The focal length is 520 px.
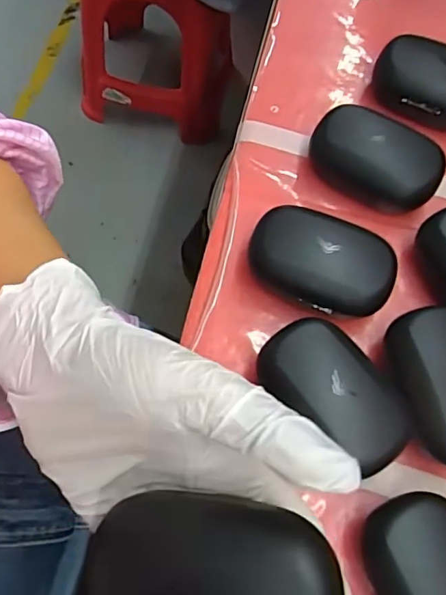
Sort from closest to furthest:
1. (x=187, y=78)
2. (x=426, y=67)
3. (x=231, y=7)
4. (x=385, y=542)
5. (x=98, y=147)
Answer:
1. (x=385, y=542)
2. (x=426, y=67)
3. (x=231, y=7)
4. (x=187, y=78)
5. (x=98, y=147)

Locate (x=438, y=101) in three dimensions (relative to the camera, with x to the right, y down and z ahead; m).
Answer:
(0.150, -0.136, 0.371)

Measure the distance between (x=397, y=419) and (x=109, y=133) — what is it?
4.183 ft

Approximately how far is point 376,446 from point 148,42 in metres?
1.548

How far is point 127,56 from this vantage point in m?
1.465

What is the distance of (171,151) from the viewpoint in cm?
134.4

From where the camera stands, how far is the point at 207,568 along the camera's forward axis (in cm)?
16.8

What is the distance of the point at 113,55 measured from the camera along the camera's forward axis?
1458 millimetres

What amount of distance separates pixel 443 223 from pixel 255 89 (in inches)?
7.22

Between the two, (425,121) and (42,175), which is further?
(425,121)

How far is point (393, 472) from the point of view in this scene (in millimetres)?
292

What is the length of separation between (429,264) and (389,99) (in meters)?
0.134

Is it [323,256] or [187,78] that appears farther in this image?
[187,78]

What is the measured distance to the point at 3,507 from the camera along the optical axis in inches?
12.05

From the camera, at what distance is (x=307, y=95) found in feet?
1.297

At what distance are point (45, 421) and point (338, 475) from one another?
0.107 meters

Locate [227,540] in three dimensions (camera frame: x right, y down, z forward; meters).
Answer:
(0.001, 0.080, 0.172)

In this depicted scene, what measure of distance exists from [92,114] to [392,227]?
3.843 ft

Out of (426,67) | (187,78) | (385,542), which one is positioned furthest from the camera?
(187,78)

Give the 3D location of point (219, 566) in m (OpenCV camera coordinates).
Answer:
(-0.001, 0.087, 0.168)

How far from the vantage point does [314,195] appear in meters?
0.369

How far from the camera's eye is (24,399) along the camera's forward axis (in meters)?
0.194

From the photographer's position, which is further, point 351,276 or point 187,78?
point 187,78
